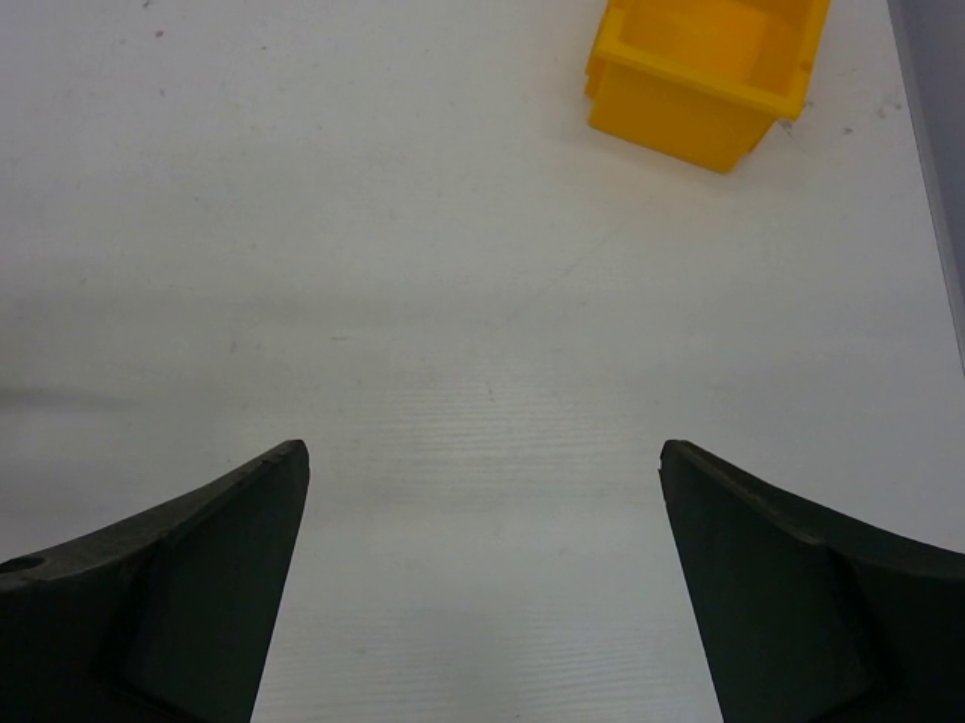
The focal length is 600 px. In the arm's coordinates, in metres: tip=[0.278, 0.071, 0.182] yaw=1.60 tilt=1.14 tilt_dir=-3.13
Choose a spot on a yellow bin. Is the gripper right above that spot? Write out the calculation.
Yellow bin: pixel (691, 82)
Going straight down, the gripper lands at: (476, 490)
Offset right in the picture ≈ 0.115 m
Offset up in the picture ≈ 0.220 m
Picture right, in the arm's axes = (cos(yaw), sin(yaw)) = (cos(1.60), sin(1.60)) = (-0.029, 1.000)
Picture up, in the arm's axes = (-sin(yaw), cos(yaw)) = (-1.000, -0.029)
Move = offset right × picture right + offset up × picture up = 0.115 × (-0.029, 1.000) + 0.220 × (-1.000, -0.029) = (-0.223, 0.109) m
New position = tip + move = (0.278, 0.071) + (-0.223, 0.109) = (0.055, 0.180) m
Distance to move = √((-0.223)² + 0.109²) = 0.248 m
Lined up (within 0.02 m)? 0.248 ≥ 0.02, so no
